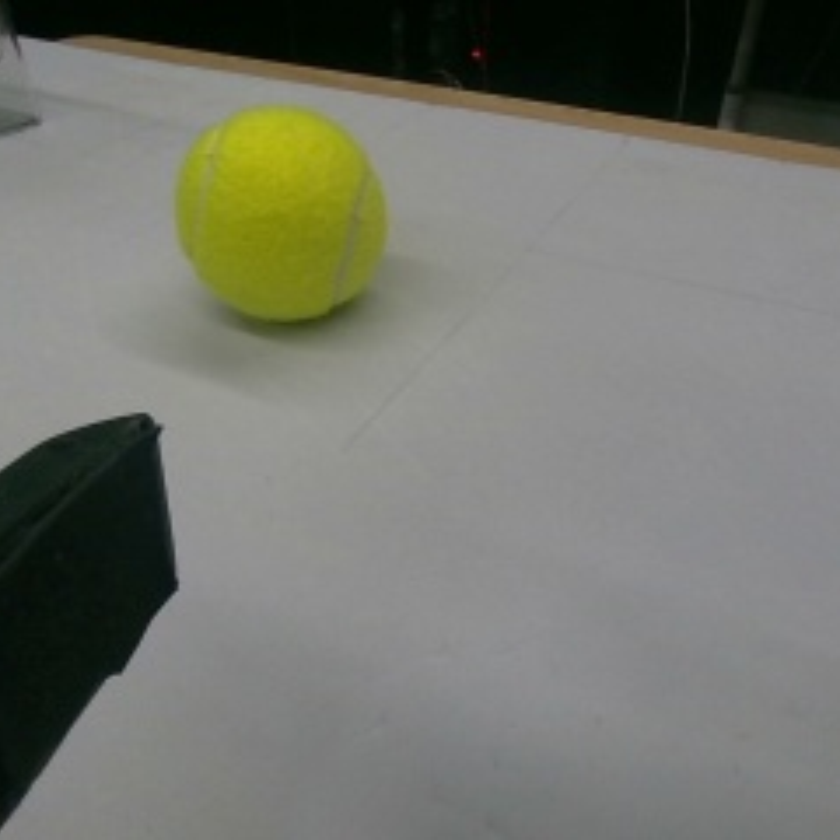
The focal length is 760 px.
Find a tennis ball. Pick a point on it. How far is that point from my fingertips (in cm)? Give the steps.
Where the fingertips would meet: pixel (538, 464), depth ≈ 11.2 cm
Tennis ball: pixel (281, 201), depth ≈ 21.4 cm
Forward = object depth - fingertip depth = 21.4 - 11.2 = 10.2 cm
Right of the fingertips ≈ -6.4 cm
Down from the fingertips ≈ -6.8 cm
Straight-line distance = √(forward² + right² + down²) = √(10.2² + (-6.4)² + (-6.8)²) = 13.8 cm
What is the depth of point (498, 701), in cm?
15.0
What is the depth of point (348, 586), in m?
0.17
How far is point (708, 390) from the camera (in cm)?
23.3
